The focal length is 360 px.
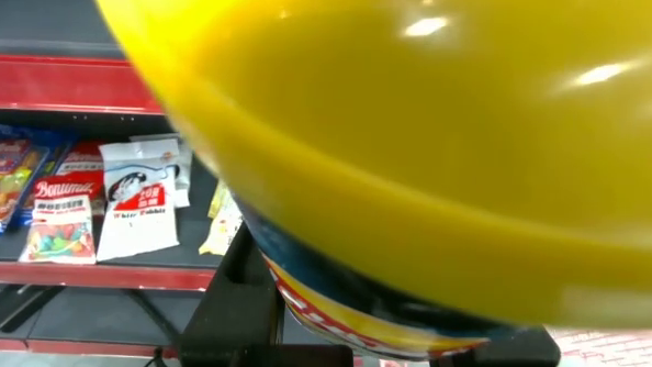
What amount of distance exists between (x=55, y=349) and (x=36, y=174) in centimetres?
56.2

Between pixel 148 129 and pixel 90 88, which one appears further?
pixel 148 129

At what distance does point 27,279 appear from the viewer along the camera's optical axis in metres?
0.61

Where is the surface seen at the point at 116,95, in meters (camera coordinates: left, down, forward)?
(0.159, -0.067, 0.268)

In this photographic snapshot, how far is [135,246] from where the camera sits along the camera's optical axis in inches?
23.94

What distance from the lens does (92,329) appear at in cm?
91.5

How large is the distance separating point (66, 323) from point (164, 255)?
0.56m

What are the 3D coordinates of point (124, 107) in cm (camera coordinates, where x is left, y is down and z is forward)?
(15.5, -5.9, 27.3)

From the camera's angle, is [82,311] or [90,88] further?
[82,311]

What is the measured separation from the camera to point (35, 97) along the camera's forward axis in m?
0.27

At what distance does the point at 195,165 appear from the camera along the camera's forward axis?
70.6cm

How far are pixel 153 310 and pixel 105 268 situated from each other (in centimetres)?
40.8

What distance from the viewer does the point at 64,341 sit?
90.0cm

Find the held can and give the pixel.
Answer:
(351, 310)

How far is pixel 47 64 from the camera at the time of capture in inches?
10.06

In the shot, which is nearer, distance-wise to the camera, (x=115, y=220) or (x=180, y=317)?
(x=115, y=220)

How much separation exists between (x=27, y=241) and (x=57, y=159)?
173 mm

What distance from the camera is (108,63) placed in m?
0.26
